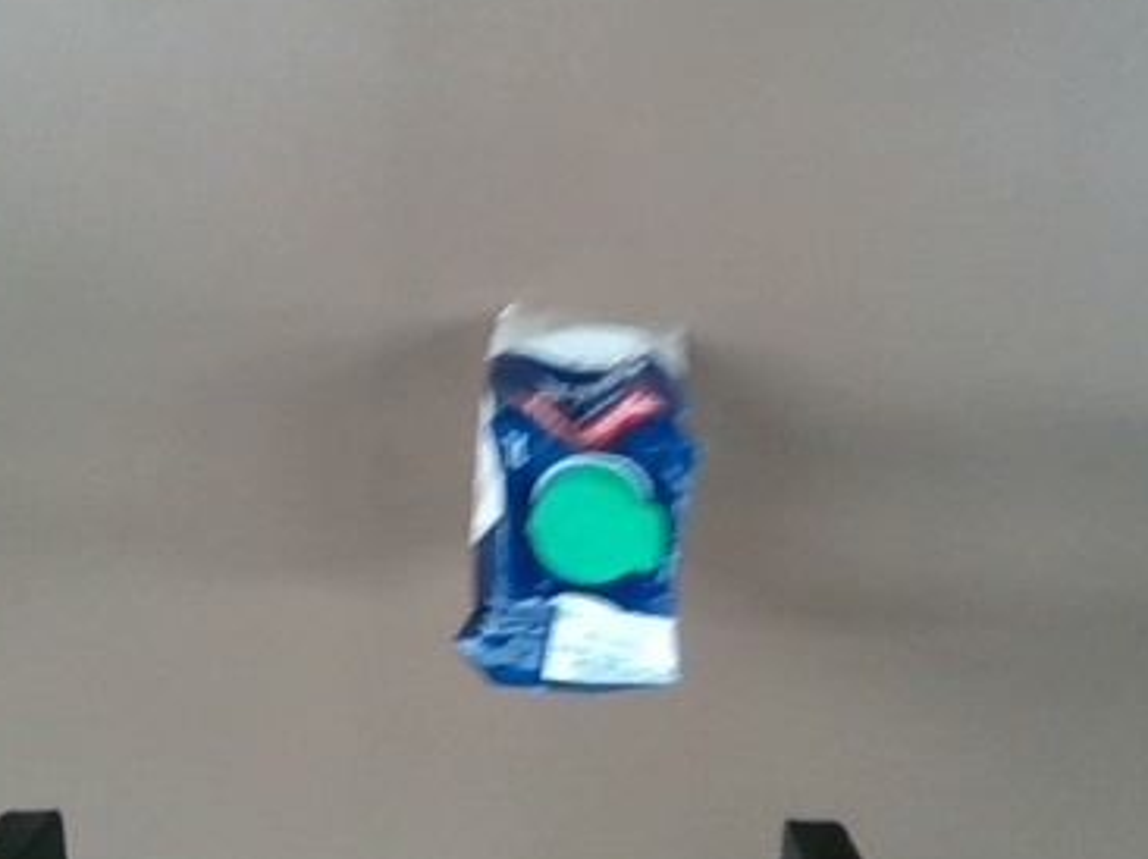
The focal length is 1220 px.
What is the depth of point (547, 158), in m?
0.49
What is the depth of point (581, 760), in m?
0.55
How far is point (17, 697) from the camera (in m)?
0.57
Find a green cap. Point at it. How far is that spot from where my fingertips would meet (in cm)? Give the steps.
Where the fingertips would meet: pixel (436, 851), depth ≈ 16.4 cm
Green cap: pixel (594, 528), depth ≈ 32.4 cm
Forward = object depth - fingertip depth = 32.4 - 16.4 = 16.0 cm
Right of the fingertips ≈ 3.2 cm
Down from the fingertips ≈ -2.8 cm
Straight-line distance = √(forward² + right² + down²) = √(16.0² + 3.2² + (-2.8)²) = 16.6 cm
